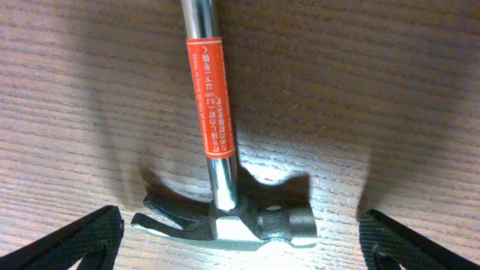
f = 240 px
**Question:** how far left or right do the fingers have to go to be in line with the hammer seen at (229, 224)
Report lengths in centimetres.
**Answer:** left: 0.3 centimeters

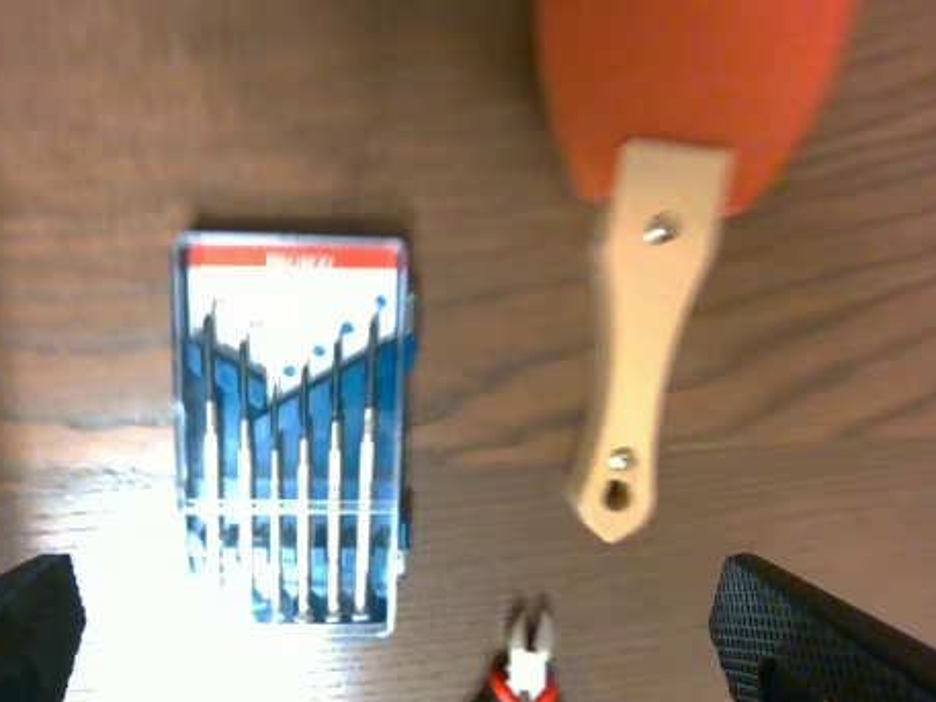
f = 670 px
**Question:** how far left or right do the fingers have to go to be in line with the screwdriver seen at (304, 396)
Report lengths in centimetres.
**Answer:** left: 2.9 centimeters

